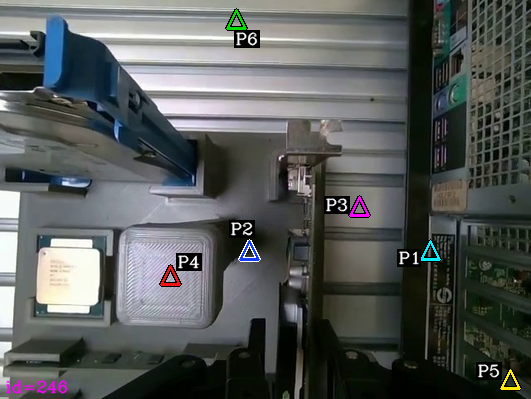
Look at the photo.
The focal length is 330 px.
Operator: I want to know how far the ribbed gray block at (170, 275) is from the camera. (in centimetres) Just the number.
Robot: 9.0
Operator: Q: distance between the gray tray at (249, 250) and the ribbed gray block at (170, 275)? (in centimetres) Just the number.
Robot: 14.0
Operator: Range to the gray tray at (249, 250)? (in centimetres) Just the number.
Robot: 22.8
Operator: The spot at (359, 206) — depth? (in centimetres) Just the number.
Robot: 23.5
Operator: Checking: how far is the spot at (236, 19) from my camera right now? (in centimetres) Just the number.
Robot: 24.2
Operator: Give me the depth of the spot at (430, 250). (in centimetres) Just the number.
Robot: 21.5
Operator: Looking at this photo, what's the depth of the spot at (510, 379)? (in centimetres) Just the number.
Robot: 16.6
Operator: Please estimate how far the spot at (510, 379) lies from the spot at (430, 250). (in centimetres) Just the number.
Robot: 7.8
